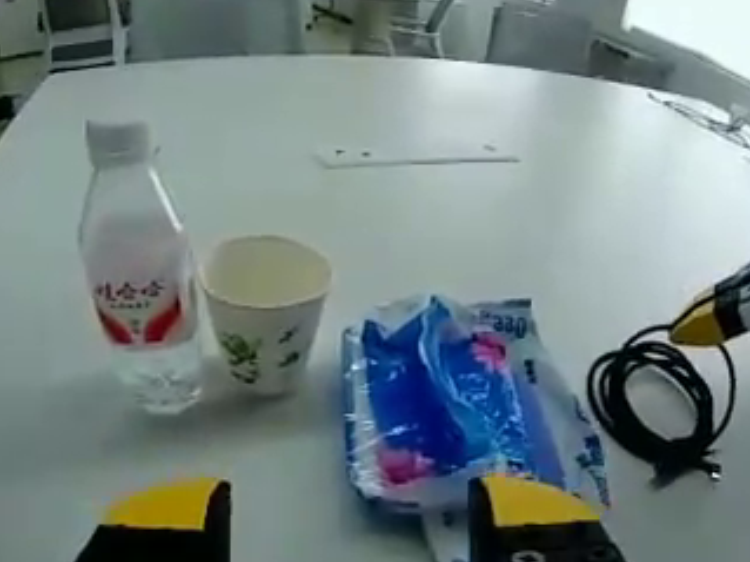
Grasp planning: width of the white paper cup?
(A) 5.9 centimetres
(B) 13.4 centimetres
(C) 20.1 centimetres
(D) 8.9 centimetres
Answer: (A) 5.9 centimetres
what is distance of the white paper cup to the camera
(A) 7.7 centimetres
(B) 29.5 centimetres
(C) 15.1 centimetres
(D) 57.6 centimetres
Answer: (B) 29.5 centimetres
Need to know how long the white paper cup is before moving on.
(A) 17.1 centimetres
(B) 9.0 centimetres
Answer: (B) 9.0 centimetres
